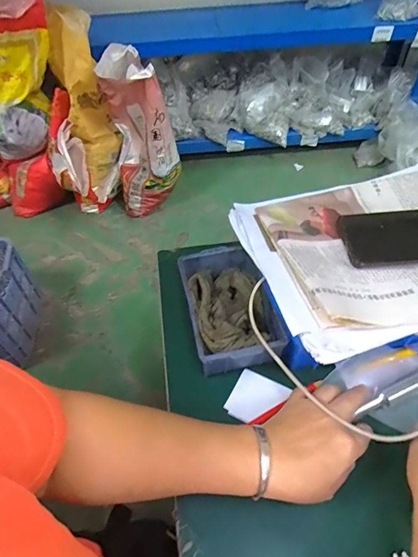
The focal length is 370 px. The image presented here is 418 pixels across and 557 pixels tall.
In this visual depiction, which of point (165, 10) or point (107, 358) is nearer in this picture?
point (107, 358)

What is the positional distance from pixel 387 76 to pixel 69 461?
2.132m

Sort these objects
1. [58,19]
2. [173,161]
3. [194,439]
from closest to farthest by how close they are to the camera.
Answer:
[194,439] < [58,19] < [173,161]

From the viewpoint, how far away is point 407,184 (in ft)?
1.522

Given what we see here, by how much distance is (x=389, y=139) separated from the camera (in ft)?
5.802

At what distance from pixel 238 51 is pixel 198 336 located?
67.00 inches

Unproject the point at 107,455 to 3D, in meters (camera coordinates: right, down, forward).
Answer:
(-0.078, 0.137, 0.288)

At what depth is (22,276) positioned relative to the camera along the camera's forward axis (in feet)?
4.338

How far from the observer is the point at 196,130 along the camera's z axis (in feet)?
5.922

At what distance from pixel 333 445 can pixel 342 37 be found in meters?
1.828

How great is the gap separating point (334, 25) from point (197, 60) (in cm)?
60.9

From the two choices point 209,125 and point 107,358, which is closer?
point 107,358

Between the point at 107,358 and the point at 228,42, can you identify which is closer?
the point at 107,358

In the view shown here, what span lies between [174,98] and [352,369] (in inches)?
65.65

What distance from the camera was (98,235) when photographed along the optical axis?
1684 millimetres

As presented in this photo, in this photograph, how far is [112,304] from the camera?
1.427m

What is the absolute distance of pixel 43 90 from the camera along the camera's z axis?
5.109 ft

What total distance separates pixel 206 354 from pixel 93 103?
1.393m

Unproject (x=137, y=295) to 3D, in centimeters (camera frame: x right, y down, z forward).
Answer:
(-27.3, 6.6, 143.0)

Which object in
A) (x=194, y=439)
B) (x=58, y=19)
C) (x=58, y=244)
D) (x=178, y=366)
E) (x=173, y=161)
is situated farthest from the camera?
(x=58, y=244)

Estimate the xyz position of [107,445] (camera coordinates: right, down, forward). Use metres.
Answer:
(-0.080, 0.131, 0.292)

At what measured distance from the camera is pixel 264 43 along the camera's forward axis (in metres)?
1.666

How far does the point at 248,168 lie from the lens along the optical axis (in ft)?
6.044
